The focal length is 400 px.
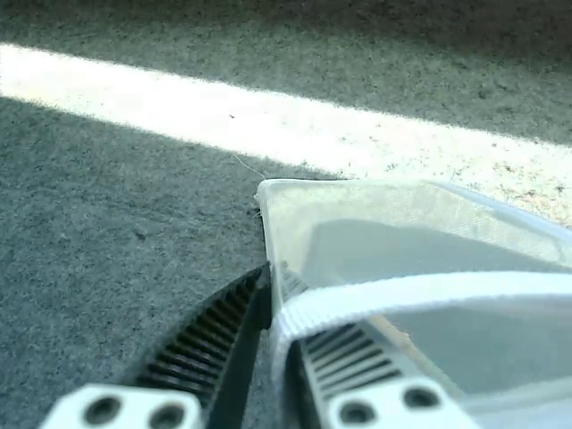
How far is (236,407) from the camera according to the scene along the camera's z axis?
95 mm

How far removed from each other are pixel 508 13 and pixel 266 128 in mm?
255

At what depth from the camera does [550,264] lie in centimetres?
26.5

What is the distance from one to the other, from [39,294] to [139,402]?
0.24 metres

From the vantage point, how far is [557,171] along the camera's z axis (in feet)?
1.02

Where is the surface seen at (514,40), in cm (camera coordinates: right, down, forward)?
(20.4, -15.4, 36.0)

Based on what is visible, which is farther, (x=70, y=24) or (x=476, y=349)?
(x=70, y=24)

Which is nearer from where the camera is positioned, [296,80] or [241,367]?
[241,367]

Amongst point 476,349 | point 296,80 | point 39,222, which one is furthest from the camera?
point 296,80

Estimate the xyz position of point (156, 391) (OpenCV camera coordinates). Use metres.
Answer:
(-0.024, 0.033, 0.076)

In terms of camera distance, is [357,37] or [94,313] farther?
[357,37]

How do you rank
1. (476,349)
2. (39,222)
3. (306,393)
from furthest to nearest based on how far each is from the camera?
(39,222), (476,349), (306,393)

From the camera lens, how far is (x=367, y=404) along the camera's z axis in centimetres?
7.4

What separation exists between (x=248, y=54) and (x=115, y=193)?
0.16 metres

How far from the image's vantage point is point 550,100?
33.6 centimetres

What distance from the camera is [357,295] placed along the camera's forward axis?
0.10 metres

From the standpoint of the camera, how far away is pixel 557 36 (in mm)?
363

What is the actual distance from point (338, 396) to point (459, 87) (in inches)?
12.88

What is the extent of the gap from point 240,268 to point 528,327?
18.7 cm

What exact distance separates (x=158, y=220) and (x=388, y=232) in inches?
6.32

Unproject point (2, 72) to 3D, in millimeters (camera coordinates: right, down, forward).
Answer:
(-236, -117, 335)

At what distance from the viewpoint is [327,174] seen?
30.4 centimetres

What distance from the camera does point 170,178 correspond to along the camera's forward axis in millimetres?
301
